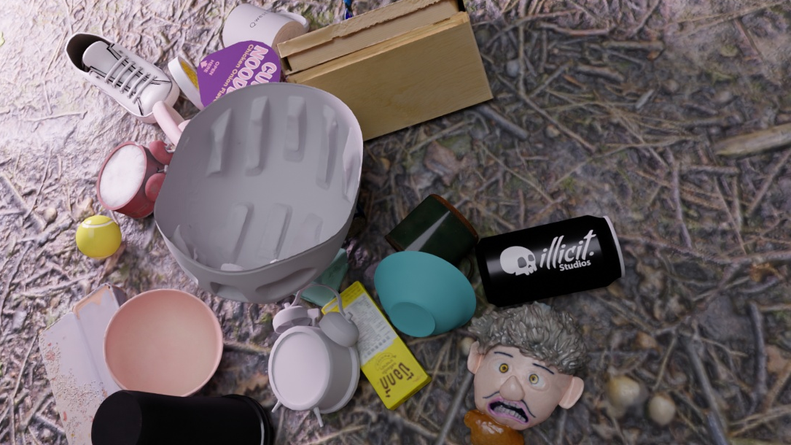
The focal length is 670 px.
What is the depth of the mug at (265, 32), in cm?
102.7
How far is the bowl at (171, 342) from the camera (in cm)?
86.9
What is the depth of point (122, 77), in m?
1.05
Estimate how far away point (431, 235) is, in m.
0.76
